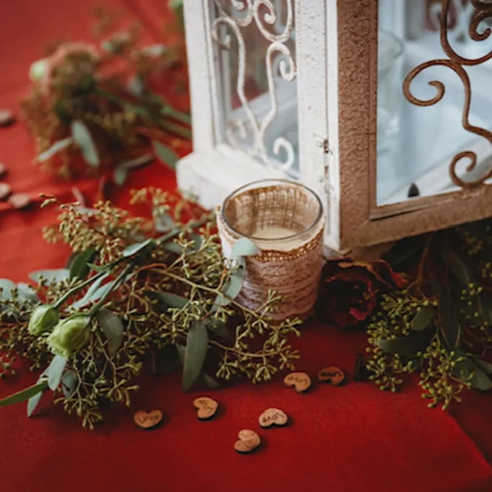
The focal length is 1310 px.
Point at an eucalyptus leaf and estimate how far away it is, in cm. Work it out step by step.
Pixel: (195, 353)
Edges: (187, 390), (200, 321)
Size in pixels = √((200 − 187)² + (390 − 321)²) = 70 px
Actual size ≈ 3.7 cm
Distance from the camera = focal length × actual size / size in pixels = 1310 × 3.7 / 70 = 69.2 cm
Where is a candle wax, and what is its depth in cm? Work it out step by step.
Pixel: (275, 237)
Edges: (252, 234), (302, 242)
Size in pixels = √((302 − 252)² + (242 − 234)²) = 51 px
Actual size ≈ 2.8 cm
Distance from the camera = focal length × actual size / size in pixels = 1310 × 2.8 / 51 = 71.9 cm
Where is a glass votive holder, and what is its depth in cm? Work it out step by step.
Pixel: (276, 243)
Edges: (262, 181), (293, 315)
Size in pixels = √((293 − 262)² + (315 − 181)²) = 138 px
Actual size ≈ 7.5 cm
Distance from the camera = focal length × actual size / size in pixels = 1310 × 7.5 / 138 = 71.2 cm
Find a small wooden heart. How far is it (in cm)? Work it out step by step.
Pixel: (148, 418)
Edges: (133, 420), (161, 417)
Size in pixels = √((161 − 133)² + (420 − 417)²) = 28 px
Actual size ≈ 1.5 cm
Distance from the camera = focal length × actual size / size in pixels = 1310 × 1.5 / 28 = 70.2 cm
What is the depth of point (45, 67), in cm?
87.7
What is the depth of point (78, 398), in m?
0.66
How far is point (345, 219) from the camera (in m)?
0.72
